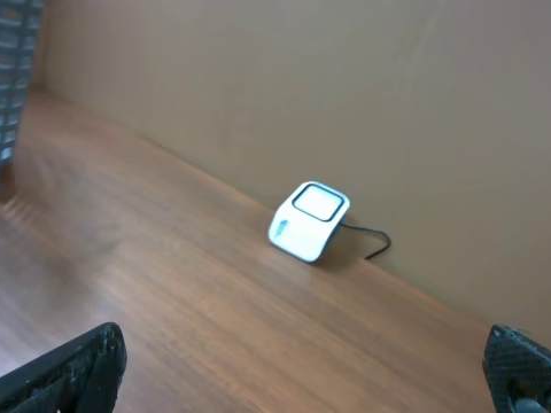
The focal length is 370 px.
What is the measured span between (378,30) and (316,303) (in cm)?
43.6

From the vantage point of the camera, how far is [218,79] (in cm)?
74.3

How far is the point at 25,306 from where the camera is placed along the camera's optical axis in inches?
13.50

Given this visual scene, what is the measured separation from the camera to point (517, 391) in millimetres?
77

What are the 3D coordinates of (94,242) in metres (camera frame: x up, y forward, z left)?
(-0.043, 0.457, 0.212)

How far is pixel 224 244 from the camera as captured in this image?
545 millimetres

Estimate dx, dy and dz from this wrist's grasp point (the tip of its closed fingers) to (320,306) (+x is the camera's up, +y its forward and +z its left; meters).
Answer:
(-0.095, 0.382, -0.052)

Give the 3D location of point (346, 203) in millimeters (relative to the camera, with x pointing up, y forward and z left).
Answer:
(5, 616, -119)

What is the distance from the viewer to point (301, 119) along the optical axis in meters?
0.68

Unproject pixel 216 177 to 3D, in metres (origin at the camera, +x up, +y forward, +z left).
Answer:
(0.061, 0.787, 0.121)

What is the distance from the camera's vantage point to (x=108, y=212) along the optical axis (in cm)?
52.7

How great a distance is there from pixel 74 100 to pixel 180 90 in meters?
0.33

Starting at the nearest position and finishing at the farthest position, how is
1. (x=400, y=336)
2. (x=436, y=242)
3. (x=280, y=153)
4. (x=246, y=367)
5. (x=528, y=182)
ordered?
(x=246, y=367) < (x=400, y=336) < (x=528, y=182) < (x=436, y=242) < (x=280, y=153)

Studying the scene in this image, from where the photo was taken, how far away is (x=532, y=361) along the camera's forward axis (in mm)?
71

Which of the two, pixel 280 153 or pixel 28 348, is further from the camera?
pixel 280 153

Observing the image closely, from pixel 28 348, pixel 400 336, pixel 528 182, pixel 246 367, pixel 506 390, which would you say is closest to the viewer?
pixel 506 390

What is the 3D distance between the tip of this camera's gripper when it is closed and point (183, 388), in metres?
0.26

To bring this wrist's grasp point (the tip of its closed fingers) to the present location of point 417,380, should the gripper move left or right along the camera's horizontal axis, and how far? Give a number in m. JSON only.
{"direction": "right", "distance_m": 0.152}

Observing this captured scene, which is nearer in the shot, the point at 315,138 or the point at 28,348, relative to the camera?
the point at 28,348

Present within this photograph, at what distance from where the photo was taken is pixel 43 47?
0.95 m

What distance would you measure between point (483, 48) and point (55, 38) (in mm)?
945

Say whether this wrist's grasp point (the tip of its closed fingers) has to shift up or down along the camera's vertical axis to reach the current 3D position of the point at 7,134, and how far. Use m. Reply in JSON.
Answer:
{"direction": "up", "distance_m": 0.118}

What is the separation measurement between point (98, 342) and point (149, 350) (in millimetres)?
279

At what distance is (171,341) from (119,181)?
349 mm

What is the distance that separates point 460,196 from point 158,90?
64.1 centimetres

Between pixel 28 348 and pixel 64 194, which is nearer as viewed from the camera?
pixel 28 348

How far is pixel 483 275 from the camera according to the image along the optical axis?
0.58m
